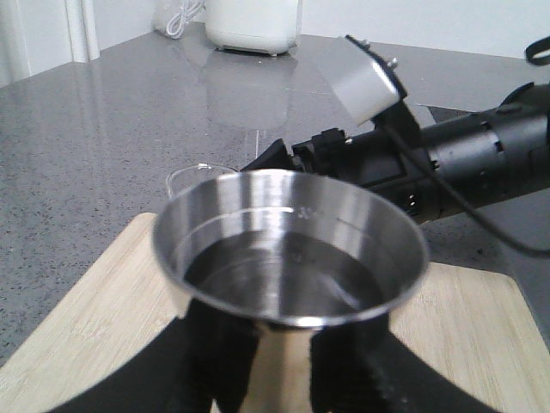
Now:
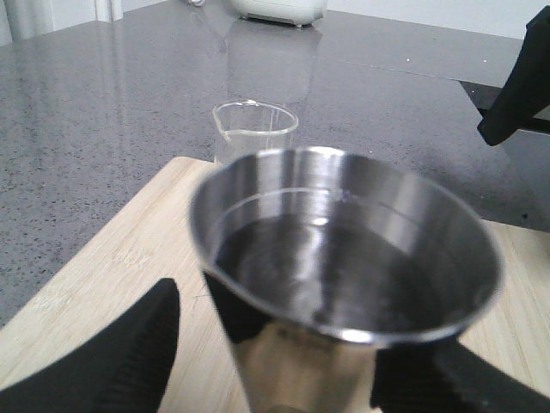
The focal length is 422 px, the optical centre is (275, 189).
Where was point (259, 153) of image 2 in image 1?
moved
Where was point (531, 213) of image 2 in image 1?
[485, 248]
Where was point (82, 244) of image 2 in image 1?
[45, 313]
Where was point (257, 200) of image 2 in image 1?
moved
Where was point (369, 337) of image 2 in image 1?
moved
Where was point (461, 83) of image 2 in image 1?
[429, 108]
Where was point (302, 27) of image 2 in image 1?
[278, 55]
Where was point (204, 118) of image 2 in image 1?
[174, 164]
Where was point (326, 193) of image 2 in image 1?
moved
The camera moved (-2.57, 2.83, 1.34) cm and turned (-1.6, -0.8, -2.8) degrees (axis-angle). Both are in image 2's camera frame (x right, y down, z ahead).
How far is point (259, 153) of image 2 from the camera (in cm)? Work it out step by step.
Same point in image 1: it moved, so can't triangulate
Depth ≈ 10.5 cm
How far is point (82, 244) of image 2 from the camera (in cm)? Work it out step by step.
Same point in image 1: (45, 313)
Lens distortion: small
Corrected for the turn = (45, 313) rotated by (1.6, 0.8, 2.8) degrees = (49, 288)
Shift in y = 288 - 244 = 44 px
Pixels from centre = 288 - 189 = 99 px
Depth = (focal length · move down - pixels from centre · move ahead) / shift = (422 · 2.83 - 99 · 1.34) / 44 = (1194.26 - 132.66) / 44 = 1061.6 / 44 = 24.1 cm
